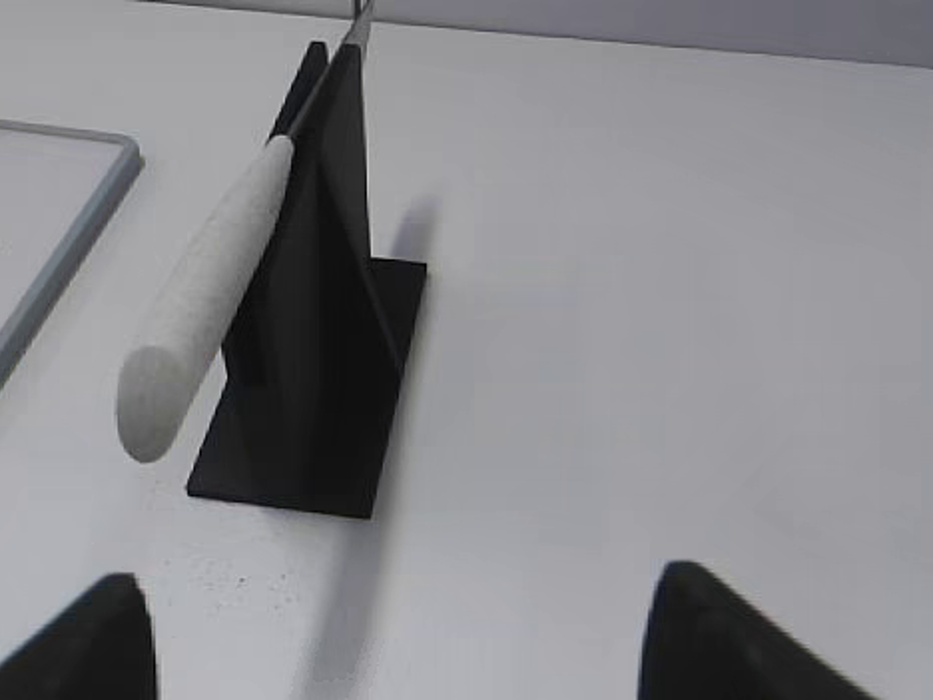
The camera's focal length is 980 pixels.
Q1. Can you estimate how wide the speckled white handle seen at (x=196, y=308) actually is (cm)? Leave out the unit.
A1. 2.1

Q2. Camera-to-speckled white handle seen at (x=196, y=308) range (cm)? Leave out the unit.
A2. 26.8

